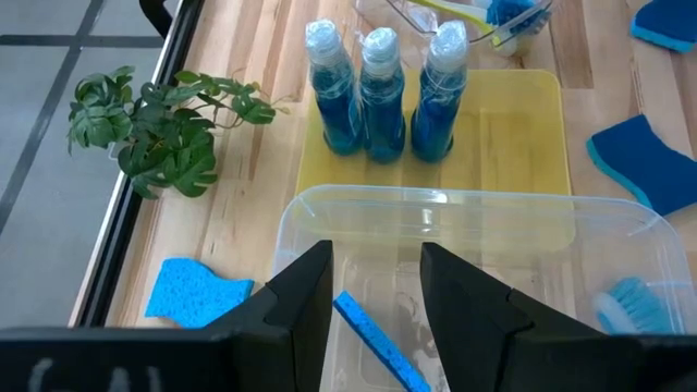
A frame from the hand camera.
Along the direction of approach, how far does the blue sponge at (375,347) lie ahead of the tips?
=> Still 12.9 cm.
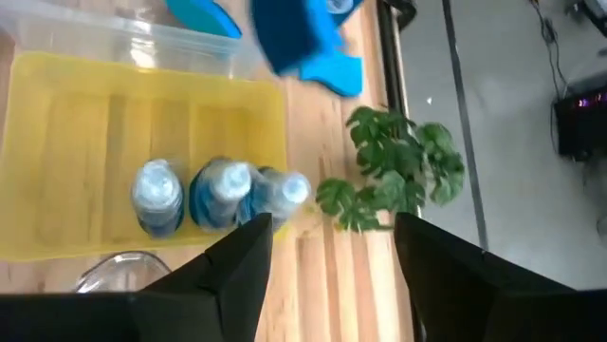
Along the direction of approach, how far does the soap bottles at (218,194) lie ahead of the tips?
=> Still 11.4 cm.
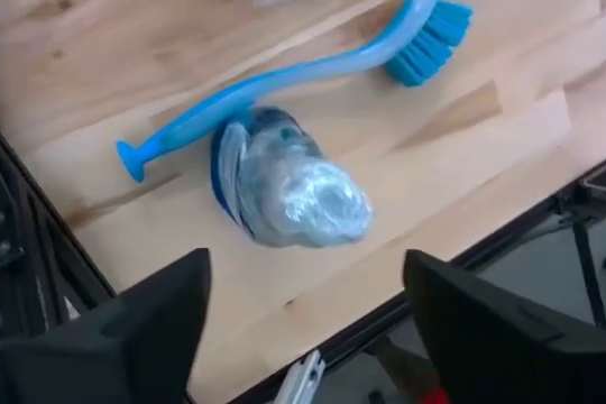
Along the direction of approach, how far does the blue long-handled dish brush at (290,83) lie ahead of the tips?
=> Still 16.8 cm.
